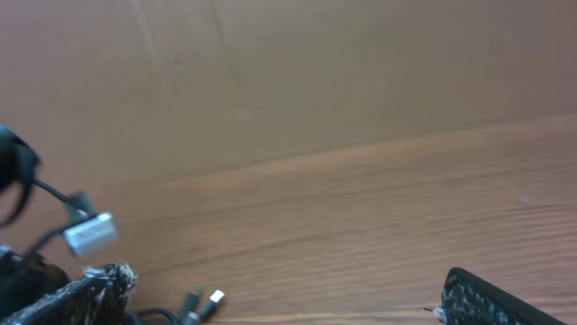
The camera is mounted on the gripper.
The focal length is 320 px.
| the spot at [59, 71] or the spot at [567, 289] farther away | The spot at [59, 71]. |
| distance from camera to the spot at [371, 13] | 0.521 meters. |
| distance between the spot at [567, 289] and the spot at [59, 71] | 0.829 meters. |
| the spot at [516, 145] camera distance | 0.486 meters. |
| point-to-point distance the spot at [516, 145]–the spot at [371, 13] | 0.311 meters. |
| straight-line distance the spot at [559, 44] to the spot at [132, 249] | 0.747 meters. |
